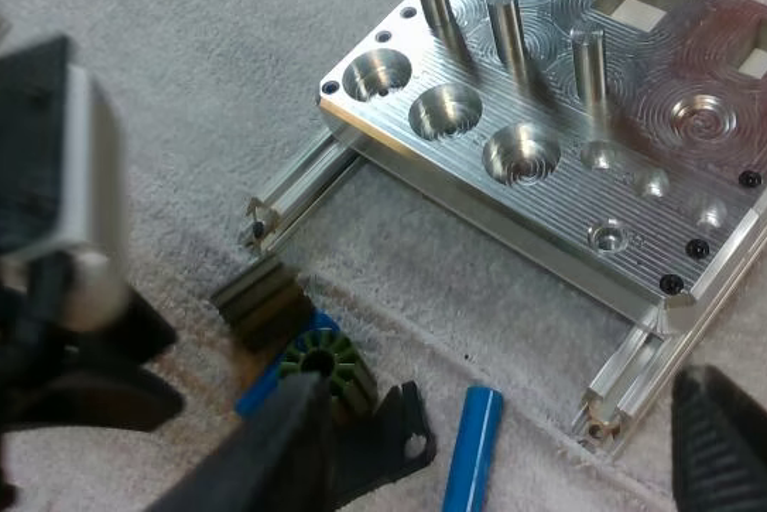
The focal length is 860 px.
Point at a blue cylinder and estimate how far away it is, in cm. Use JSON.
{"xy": [473, 456], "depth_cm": 39.5}
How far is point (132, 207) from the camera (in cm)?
52.8
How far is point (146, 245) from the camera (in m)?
0.510
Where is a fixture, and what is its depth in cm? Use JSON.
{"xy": [585, 116], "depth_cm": 44.4}
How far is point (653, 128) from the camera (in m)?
0.433
